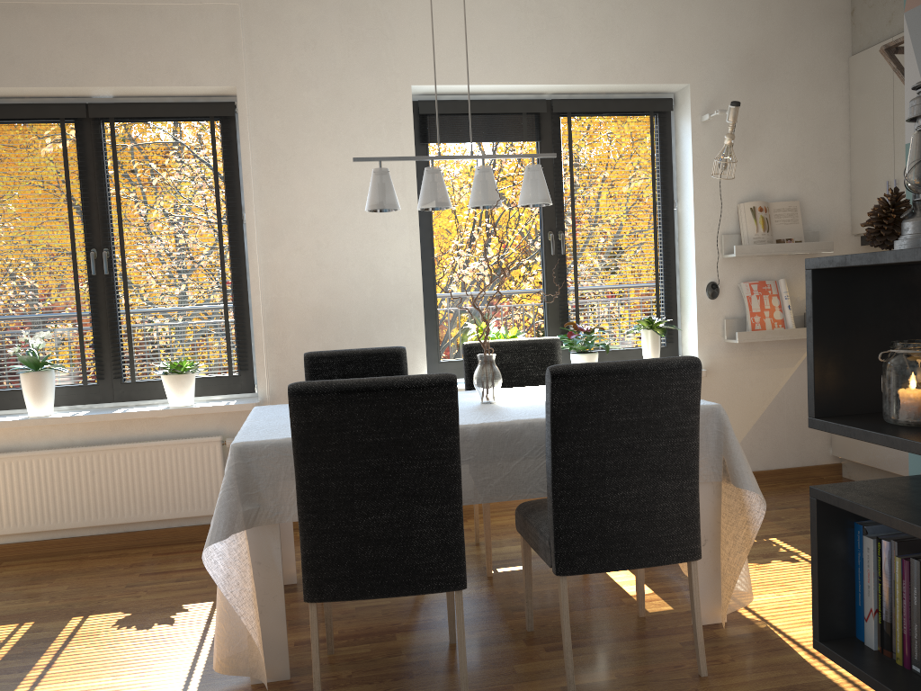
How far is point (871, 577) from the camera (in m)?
1.40
